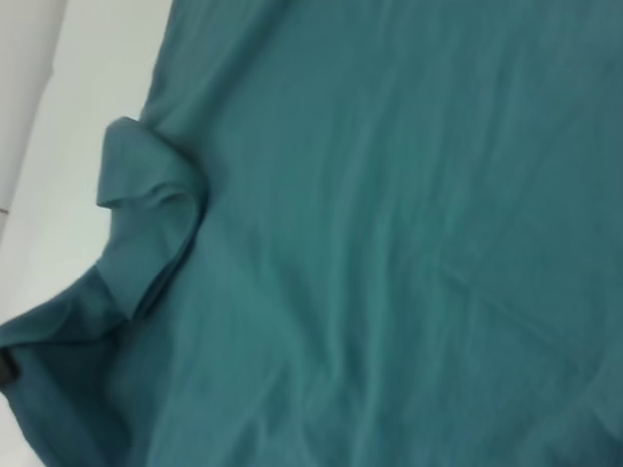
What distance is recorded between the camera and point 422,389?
0.959 feet

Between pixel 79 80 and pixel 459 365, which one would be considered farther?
pixel 79 80

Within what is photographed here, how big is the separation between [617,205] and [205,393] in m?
0.242

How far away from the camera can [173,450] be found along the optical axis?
42.6 centimetres

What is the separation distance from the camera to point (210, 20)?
0.560 metres

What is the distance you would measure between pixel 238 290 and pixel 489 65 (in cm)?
17.6

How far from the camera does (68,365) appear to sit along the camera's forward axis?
49.5cm

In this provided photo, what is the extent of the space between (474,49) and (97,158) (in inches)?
17.16

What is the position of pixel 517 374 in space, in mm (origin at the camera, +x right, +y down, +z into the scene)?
(67, 46, 262)

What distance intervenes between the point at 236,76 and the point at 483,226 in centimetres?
24.4

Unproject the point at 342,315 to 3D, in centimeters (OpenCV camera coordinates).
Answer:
(1.3, 3.5, 34.3)

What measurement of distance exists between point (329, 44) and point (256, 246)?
0.365 feet

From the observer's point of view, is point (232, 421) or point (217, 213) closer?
point (232, 421)

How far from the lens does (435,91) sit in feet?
1.115

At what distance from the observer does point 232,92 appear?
49.4 cm

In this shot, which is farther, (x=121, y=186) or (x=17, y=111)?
(x=17, y=111)

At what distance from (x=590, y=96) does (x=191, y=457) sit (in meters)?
0.261

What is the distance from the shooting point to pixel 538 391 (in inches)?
9.98

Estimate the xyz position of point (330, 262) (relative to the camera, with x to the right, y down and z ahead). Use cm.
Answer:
(0.9, 1.3, 36.2)

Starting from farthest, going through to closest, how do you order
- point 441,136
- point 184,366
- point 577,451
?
point 184,366 > point 441,136 > point 577,451

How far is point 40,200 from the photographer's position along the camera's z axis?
31.35 inches

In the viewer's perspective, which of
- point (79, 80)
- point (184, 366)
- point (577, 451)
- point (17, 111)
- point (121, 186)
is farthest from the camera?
point (17, 111)

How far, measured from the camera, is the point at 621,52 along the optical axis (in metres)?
0.266
